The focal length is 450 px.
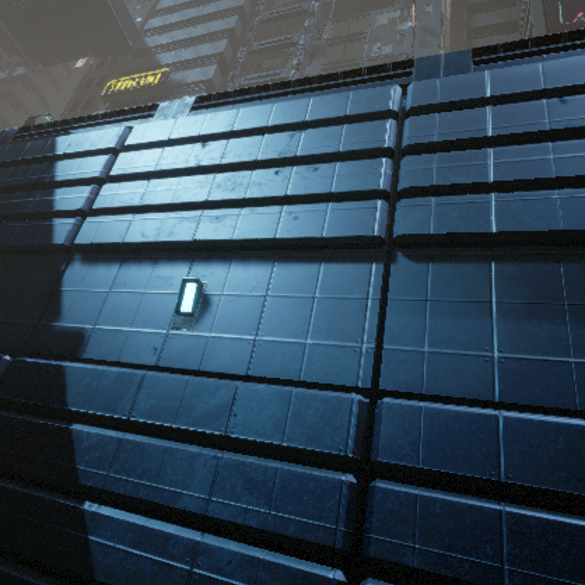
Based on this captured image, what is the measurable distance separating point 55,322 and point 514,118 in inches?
323

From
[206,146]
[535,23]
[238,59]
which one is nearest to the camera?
[206,146]

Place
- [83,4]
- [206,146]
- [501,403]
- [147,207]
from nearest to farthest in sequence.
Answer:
[501,403] → [147,207] → [206,146] → [83,4]

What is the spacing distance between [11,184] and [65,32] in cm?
3524

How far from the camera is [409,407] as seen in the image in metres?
5.25

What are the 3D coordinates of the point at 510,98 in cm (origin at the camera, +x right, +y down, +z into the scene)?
(337, -305, 775)

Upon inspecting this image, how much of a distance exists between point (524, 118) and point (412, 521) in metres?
6.04

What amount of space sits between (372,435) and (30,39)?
46768mm

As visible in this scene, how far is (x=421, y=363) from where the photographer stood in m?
5.75

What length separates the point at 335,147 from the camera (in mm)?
8023

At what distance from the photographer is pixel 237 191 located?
8.02m

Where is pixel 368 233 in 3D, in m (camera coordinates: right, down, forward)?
(1.08, -0.86, 6.80)

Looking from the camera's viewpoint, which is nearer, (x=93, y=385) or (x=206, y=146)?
(x=93, y=385)

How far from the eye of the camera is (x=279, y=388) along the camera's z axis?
5.74 metres

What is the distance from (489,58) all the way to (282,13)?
30.2 meters

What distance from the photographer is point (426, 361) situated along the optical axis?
5.74m

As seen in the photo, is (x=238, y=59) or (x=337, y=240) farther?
(x=238, y=59)

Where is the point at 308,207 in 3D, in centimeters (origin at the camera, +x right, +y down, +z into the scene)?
(22, -135, 737)

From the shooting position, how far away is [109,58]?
3921 cm

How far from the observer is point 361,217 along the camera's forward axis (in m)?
7.00

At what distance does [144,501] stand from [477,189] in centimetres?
622

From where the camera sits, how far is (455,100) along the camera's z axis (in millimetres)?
7954

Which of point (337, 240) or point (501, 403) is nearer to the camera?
point (501, 403)
